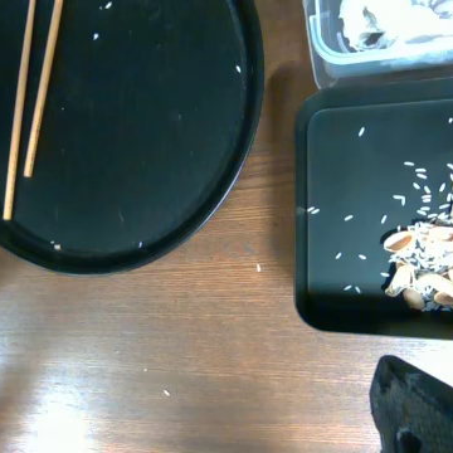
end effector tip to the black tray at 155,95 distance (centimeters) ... 32.8
